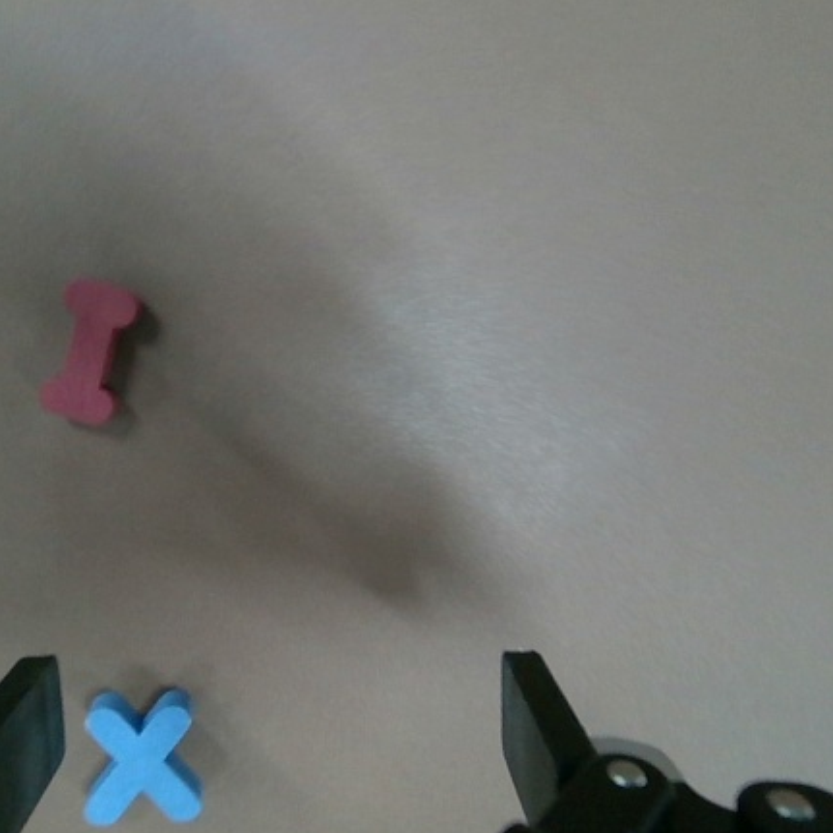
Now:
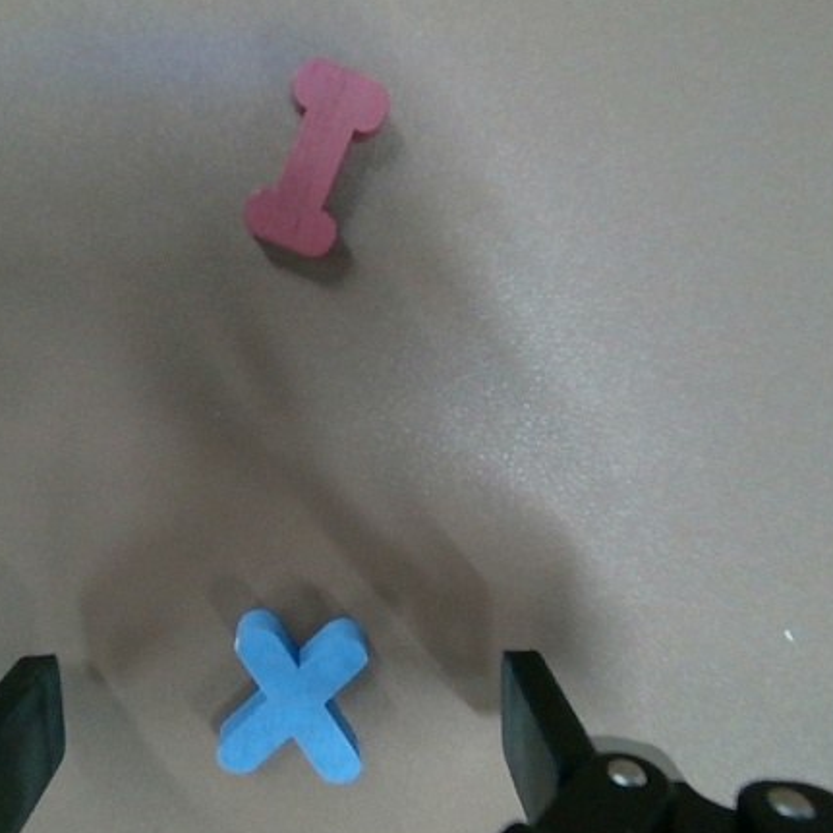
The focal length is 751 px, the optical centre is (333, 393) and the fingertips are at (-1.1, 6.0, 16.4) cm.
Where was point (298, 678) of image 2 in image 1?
[139, 744]
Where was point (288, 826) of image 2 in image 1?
out of view
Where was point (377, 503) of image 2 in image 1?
[187, 594]
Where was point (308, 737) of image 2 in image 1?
[155, 789]
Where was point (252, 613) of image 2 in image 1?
[100, 696]
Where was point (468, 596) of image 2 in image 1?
[280, 657]
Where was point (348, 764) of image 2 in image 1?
[189, 806]
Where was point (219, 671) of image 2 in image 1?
[83, 745]
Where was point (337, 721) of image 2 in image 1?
[178, 773]
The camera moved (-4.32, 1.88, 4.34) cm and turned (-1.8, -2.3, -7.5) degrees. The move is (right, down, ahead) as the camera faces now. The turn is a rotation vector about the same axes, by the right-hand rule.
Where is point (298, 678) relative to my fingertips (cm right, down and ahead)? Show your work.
Same point in image 1: (139, 744)
Lens distortion: small
With the camera's turn undone = (139, 744) rotated by (1.8, 2.3, 7.5) degrees = (132, 687)
Shift in x = 132 − 298 = -166 px
Pixels from centre = 132 − 333 = -201 px
Depth = (focal length × move right − pixels from centre × move ahead) / shift = (751 × (-4.32) − (-201) × 4.34) / (-166) = (-3244.32 − (-872.34)) / (-166) = -2371.98 / (-166) = 14.3 cm
Right of the camera = (x − centre x) × depth / focal length = (298 − 333) × 14.3 / 751 = -0.7 cm
Down from the camera = (y − centre y) × depth / focal length = (678 − 393) × 14.3 / 751 = 5.4 cm
From the fingertips = (right, down, depth) − fingertips = (-0.7, 5.4, 14.3) − (-1.1, 6.0, 16.4) = (0.4, -0.6, -2.1) cm
Between the fingers? yes
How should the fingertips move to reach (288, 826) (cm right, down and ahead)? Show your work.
Same point in image 1: out of view, so can't triangulate
Estimated depth ≈ 15.6 cm
Right of the camera = (x − centre x) × depth / focal length = (288 − 333) × 15.6 / 751 = -0.9 cm
Down from the camera = (y − centre y) × depth / focal length = (826 − 393) × 15.6 / 751 = 9.0 cm
From the fingertips = (right, down, depth) − fingertips = (-0.9, 9.0, 15.6) − (-1.1, 6.0, 16.4) = (0.2, 3.0, -0.8) cm
Between the fingers? no
